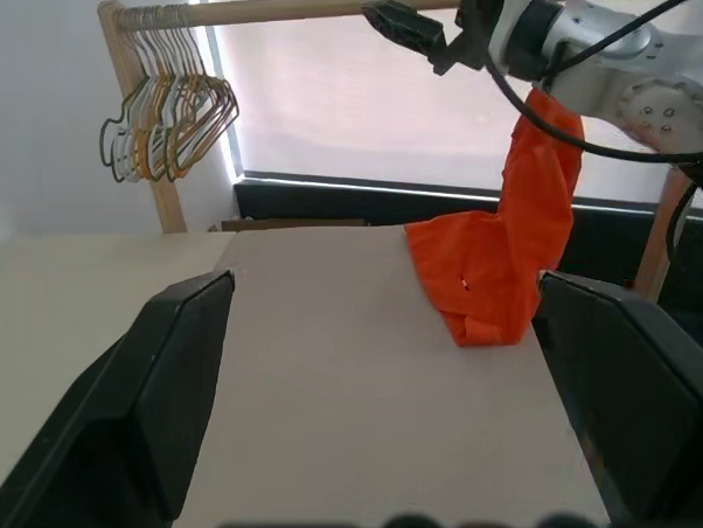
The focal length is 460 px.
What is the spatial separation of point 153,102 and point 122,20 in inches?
4.79

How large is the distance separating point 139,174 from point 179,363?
0.61 metres

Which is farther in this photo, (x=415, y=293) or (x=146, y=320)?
(x=415, y=293)

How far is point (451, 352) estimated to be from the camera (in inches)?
19.25

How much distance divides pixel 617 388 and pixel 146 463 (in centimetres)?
7.4

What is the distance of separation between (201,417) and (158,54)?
0.72 meters

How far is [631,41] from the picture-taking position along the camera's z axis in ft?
0.99

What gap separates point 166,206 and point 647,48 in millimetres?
686

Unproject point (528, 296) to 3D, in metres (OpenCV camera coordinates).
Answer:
(0.188, 0.034, 0.492)

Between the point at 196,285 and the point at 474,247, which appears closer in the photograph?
the point at 196,285

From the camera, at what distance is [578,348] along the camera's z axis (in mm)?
89

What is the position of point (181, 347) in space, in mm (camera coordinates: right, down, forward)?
(-26, 13, 71)

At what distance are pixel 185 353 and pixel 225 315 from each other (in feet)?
0.09

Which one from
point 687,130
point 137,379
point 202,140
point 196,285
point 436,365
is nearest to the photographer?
point 137,379

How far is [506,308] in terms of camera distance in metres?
0.51

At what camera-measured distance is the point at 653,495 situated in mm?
69

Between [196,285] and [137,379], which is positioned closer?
[137,379]

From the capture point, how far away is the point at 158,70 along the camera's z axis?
67.8 centimetres

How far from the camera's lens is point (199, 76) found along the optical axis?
690 mm

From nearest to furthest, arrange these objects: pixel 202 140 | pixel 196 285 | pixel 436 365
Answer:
1. pixel 196 285
2. pixel 436 365
3. pixel 202 140

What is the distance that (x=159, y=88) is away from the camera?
66.1cm

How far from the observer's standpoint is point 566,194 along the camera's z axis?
457mm

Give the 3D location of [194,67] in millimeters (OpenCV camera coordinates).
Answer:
(-235, -295, 679)
